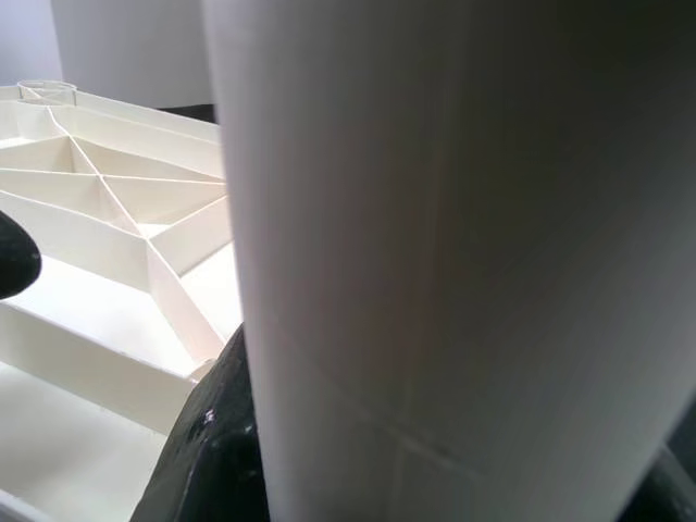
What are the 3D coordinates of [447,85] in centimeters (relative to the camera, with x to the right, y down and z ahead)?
(1.0, -1.7, 4.5)

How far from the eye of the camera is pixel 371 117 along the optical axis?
0.048 metres

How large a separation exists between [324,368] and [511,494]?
34 millimetres

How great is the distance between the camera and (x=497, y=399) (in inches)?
2.24

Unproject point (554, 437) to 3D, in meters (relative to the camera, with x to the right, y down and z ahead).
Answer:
(0.028, 0.025, 0.060)

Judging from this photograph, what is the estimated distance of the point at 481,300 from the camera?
0.168 ft

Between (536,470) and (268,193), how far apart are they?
0.054 m

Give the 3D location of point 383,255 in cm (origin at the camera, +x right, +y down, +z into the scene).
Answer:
(0.4, 0.0, 5.2)

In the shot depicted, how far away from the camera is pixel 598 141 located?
1.76 inches

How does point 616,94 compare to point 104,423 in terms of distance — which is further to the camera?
point 104,423

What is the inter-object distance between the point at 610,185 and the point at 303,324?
1.59 inches

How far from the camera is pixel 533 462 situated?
2.45 inches

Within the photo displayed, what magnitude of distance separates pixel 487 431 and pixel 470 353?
13 mm

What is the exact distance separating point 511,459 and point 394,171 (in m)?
0.044

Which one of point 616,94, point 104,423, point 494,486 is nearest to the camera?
point 616,94

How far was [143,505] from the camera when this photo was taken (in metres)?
0.060

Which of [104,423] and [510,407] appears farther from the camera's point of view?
[104,423]

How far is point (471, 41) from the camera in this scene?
0.142 ft

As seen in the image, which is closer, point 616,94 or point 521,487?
point 616,94

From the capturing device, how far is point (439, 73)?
45mm

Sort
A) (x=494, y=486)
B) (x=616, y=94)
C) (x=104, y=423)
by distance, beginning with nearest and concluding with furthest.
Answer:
1. (x=616, y=94)
2. (x=494, y=486)
3. (x=104, y=423)

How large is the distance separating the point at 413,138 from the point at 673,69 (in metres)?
0.025

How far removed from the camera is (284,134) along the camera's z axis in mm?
53
